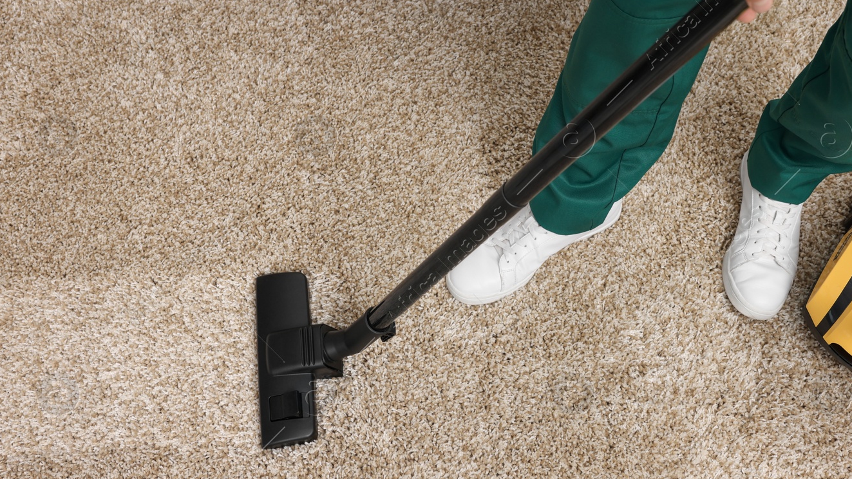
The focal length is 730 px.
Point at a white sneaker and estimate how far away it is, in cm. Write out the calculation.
Position in the image: (511, 257)
Edge pixels: (449, 290), (620, 201)
Apparent size = sqrt((620 - 449)^2 + (290 - 201)^2) = 193 px
Real size: about 30.1 cm
Distance = focal length * real size / apparent size = 730 * 30.1 / 193 = 113.8 cm
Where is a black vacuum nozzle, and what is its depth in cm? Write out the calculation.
Position in the image: (297, 356)
Edge pixels: (290, 443), (303, 274)
Apparent size = sqrt((303 - 290)^2 + (443 - 274)^2) = 169 px
Real size: about 25.1 cm
Distance = focal length * real size / apparent size = 730 * 25.1 / 169 = 108.4 cm
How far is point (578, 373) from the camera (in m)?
1.139
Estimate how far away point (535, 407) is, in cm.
111.7
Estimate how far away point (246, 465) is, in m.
1.081
